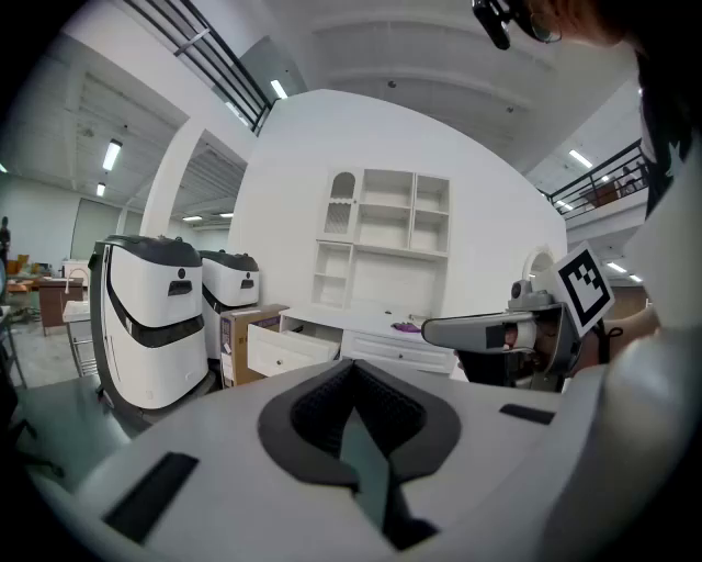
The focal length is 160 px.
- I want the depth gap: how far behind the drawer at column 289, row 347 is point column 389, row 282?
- It's 0.76 metres deeper.
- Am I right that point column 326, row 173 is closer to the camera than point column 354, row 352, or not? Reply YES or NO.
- NO
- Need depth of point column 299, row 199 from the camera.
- Approximately 1.52 metres.
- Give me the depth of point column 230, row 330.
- I'd estimate 0.85 metres.
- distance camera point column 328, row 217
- Looks like 1.21 metres.
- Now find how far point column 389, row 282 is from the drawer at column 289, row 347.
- I'd say 0.98 metres.
